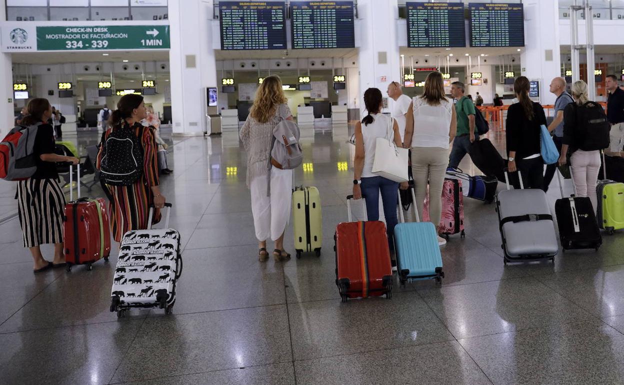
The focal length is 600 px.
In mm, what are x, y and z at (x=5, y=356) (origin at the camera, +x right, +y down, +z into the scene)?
(-1706, 915, 3324)

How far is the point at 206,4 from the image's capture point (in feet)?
80.3

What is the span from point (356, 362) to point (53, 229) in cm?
330

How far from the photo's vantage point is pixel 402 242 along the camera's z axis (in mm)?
4297

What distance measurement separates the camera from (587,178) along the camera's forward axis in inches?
233

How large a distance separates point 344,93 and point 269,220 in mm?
32236

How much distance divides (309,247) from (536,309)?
84.4 inches

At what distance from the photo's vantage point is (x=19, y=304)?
4.25 m

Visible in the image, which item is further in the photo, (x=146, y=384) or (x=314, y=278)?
(x=314, y=278)

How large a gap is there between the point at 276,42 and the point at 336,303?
852 inches

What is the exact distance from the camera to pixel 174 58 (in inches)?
986

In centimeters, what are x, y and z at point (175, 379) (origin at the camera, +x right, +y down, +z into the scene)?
(-68, 92, 295)

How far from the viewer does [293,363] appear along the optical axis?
3.08 m

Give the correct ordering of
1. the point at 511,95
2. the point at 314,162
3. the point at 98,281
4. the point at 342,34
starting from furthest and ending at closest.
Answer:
the point at 511,95, the point at 342,34, the point at 314,162, the point at 98,281

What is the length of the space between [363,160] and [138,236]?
5.91ft

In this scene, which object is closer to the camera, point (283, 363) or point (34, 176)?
point (283, 363)

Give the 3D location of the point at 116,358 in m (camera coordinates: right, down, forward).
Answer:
(-1.06, 0.90, 3.22)

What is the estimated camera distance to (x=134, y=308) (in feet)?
12.9

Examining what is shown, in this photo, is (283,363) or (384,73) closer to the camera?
(283,363)

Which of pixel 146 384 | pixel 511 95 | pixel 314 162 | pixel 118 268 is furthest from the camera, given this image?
pixel 511 95

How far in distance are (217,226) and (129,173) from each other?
248 centimetres

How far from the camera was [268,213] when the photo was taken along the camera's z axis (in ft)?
17.0

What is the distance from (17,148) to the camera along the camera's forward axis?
4.94 metres
